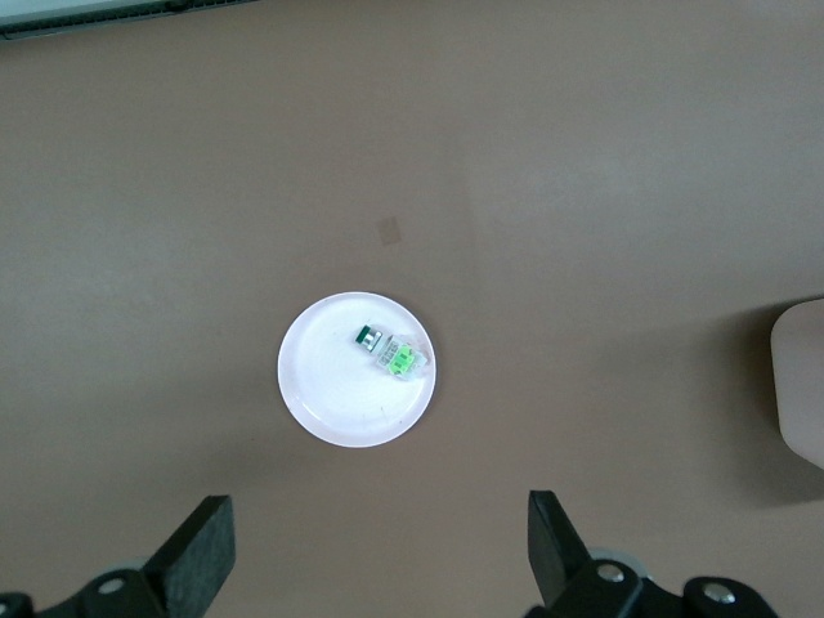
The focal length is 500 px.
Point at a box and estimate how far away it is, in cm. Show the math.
Location: (804, 393)
Opposite edges: (796, 305), (796, 453)
Span in the image = 453 − 305 = 148 px
True span ≈ 17.2 cm
Depth = focal length × true span ÷ span in the image = 500 × 17.2 ÷ 148 = 58.1 cm
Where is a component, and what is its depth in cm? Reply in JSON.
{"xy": [390, 353], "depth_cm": 57.4}
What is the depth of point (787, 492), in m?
0.625
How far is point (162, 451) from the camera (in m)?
0.604
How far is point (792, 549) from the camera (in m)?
0.630
